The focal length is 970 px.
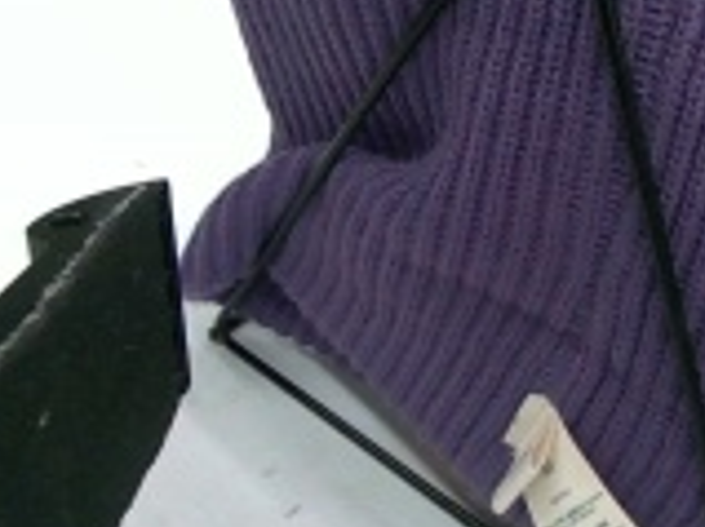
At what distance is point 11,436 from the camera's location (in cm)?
7.2

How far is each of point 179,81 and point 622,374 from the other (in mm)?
285

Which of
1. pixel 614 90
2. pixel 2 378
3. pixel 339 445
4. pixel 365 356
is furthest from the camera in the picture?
pixel 339 445

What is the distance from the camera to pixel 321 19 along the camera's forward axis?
0.216 m

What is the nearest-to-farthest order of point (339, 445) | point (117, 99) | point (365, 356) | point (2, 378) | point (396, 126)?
point (2, 378)
point (396, 126)
point (365, 356)
point (339, 445)
point (117, 99)

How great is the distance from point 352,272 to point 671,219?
9.3 cm

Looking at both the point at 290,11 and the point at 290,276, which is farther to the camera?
the point at 290,276

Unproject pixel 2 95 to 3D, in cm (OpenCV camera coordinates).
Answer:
(-14.5, -7.2, 41.9)

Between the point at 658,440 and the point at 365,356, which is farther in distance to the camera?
the point at 365,356

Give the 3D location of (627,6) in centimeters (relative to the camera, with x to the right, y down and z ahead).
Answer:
(4.8, -4.5, 16.3)

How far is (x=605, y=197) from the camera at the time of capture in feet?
0.593

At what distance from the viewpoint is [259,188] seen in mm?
257

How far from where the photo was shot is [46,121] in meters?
0.405

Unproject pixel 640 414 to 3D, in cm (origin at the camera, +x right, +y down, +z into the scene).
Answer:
(6.1, 3.2, 20.0)

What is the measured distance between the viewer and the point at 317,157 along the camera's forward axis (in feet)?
0.787

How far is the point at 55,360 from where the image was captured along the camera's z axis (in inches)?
3.07

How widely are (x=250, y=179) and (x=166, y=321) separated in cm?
16.3

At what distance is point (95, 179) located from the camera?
0.376m

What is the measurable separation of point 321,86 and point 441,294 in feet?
0.192

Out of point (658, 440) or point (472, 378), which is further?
point (472, 378)

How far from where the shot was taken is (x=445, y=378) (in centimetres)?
23.9

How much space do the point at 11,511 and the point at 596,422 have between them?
0.519 feet

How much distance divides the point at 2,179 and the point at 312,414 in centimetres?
16.4
